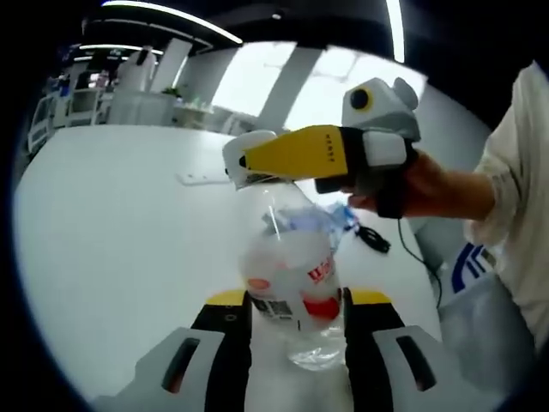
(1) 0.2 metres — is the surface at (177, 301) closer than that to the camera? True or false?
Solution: true
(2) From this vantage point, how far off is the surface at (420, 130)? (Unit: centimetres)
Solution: 180.9 centimetres from the camera.
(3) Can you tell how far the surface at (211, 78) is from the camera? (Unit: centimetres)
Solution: I'd estimate 337.9 centimetres.
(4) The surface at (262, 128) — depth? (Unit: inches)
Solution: Depth: 116.0 inches.
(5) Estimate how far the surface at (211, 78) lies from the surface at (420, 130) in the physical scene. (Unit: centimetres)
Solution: They're about 468.8 centimetres apart.
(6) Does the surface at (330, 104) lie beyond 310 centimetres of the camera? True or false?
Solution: false
